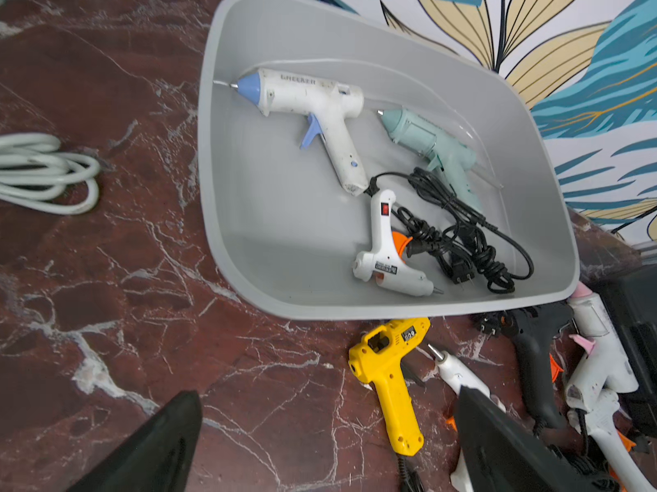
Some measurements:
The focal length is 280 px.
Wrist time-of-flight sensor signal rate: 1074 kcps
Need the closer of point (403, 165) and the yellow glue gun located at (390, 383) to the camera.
The closer one is the yellow glue gun located at (390, 383).
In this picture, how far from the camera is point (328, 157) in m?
About 0.361 m.
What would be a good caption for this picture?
A robot's view of glue guns gathered in and around a grey bin on a marbled surface.
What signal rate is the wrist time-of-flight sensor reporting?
1074 kcps
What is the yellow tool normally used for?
Melting and applying hot glue
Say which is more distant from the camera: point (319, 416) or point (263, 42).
I'd go with point (263, 42).
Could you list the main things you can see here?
There are several glue guns, a grey plastic bin, some coiled cords, a reddish-brown marbled surface and a leaf-patterned fabric or panel.
